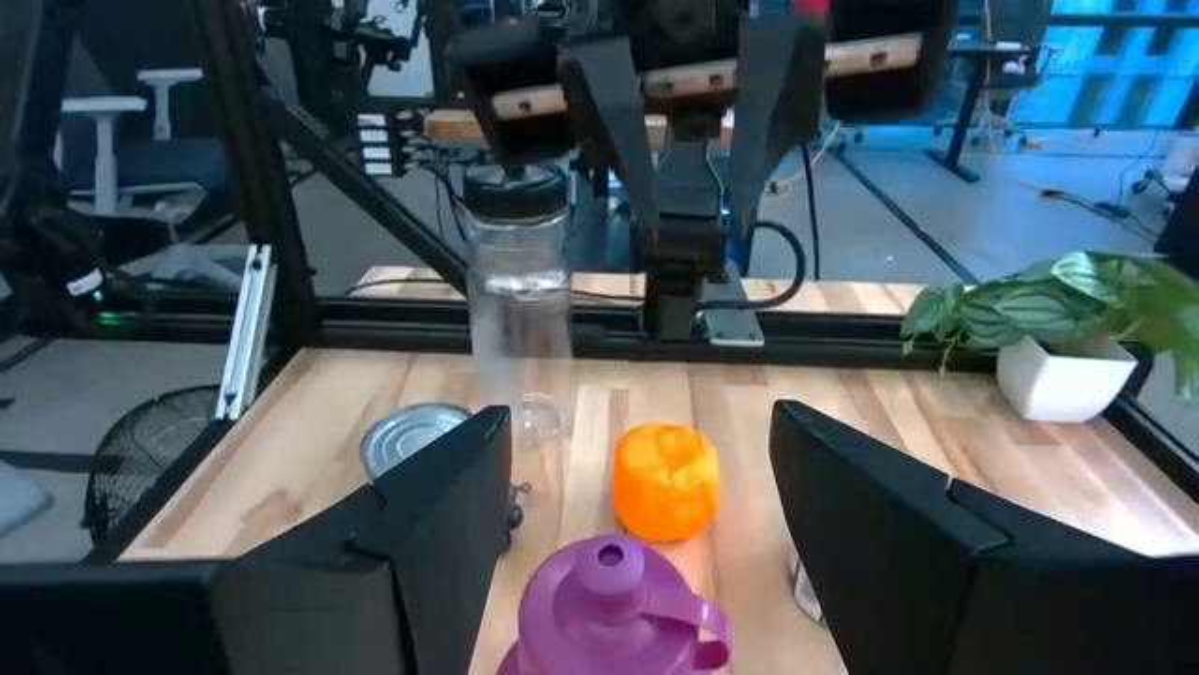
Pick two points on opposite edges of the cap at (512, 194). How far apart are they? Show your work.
True span: about 6.5 cm
Endpoints: (463, 194), (566, 194)
Span in the image = 566 - 463 = 103 px
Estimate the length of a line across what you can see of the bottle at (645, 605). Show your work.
True span: about 4.8 cm
Endpoints: (521, 605), (714, 605)
Span in the image = 714 - 521 = 193 px
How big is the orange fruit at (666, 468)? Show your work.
True span: about 7.3 cm
Endpoints: (666, 424), (666, 540)
Span in the image = 540 - 424 = 116 px
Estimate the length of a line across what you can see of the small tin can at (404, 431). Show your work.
True span: about 7.2 cm
Endpoints: (362, 460), (446, 404)
Span in the image = sqrt((446 - 362)^2 + (460 - 404)^2) = 101 px
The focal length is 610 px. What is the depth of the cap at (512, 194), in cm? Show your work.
Distance = focal length * true span / span in the image = 610 * 6.5 / 103 = 38.5 cm
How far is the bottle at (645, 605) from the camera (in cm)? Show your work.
Distance = focal length * true span / span in the image = 610 * 4.8 / 193 = 15.2 cm
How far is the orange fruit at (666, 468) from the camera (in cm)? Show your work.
Distance = focal length * true span / span in the image = 610 * 7.3 / 116 = 38.4 cm
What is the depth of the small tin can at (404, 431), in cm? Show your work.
Distance = focal length * true span / span in the image = 610 * 7.2 / 101 = 43.5 cm
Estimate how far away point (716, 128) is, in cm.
26.2
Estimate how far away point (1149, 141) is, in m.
4.121
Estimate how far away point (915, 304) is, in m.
0.574
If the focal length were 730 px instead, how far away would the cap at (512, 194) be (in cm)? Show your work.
Distance = focal length * true span / span in the image = 730 * 6.5 / 103 = 46.1 cm
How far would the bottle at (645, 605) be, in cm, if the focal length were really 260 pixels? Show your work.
Distance = focal length * true span / span in the image = 260 * 4.8 / 193 = 6.5 cm
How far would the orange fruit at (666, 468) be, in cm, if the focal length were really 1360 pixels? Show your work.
Distance = focal length * true span / span in the image = 1360 * 7.3 / 116 = 85.6 cm
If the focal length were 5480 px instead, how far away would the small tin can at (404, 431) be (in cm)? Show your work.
Distance = focal length * true span / span in the image = 5480 * 7.2 / 101 = 390.7 cm
